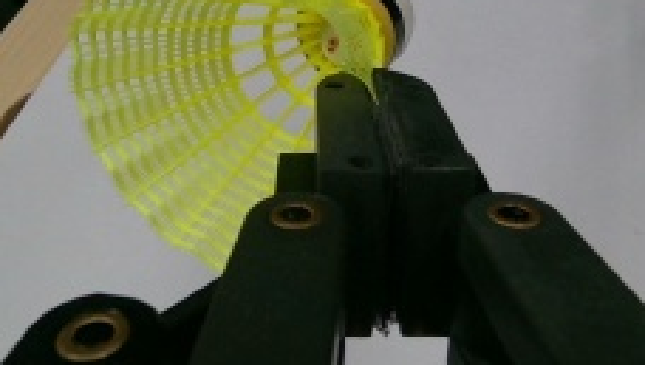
Query: Find the yellow shuttlecock and give the pixel.
Result: 213,74
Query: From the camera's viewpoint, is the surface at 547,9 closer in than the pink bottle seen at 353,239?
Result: Not in this picture.
